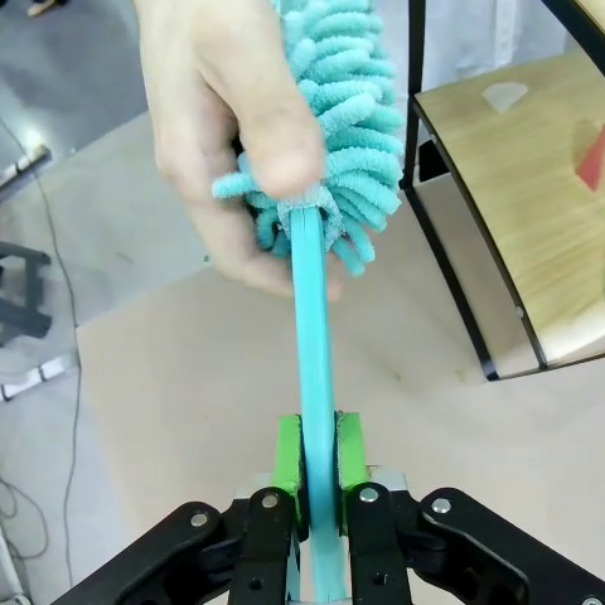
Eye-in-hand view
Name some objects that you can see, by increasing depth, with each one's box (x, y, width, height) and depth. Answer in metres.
1. green plastic piece: [337, 412, 34, 122]; 0.118 m
2. green plastic piece: [272, 415, 30, 107]; 0.119 m
3. blue plastic piece: [290, 208, 57, 394]; 0.133 m
4. white plastic piece: [483, 82, 46, 31]; 0.274 m

